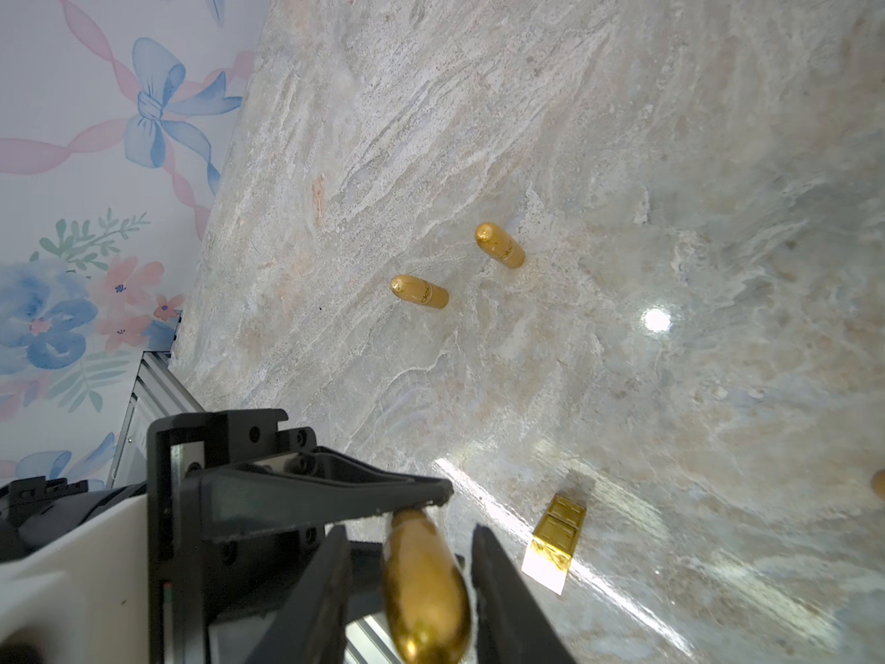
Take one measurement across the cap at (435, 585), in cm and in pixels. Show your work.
Physical size ~ 1.9 cm
Edges: (383, 593), (464, 582)
Apparent size = sqrt((464 - 383)**2 + (593 - 582)**2) = 82 px
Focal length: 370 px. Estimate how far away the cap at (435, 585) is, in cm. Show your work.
Depth = focal length * physical size / apparent size = 370 * 1.9 / 82 = 8.6 cm
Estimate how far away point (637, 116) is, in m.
0.264
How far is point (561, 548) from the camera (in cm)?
21.1
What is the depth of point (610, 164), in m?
0.271
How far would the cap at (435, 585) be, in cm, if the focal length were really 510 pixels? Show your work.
Depth = focal length * physical size / apparent size = 510 * 1.9 / 82 = 11.8 cm
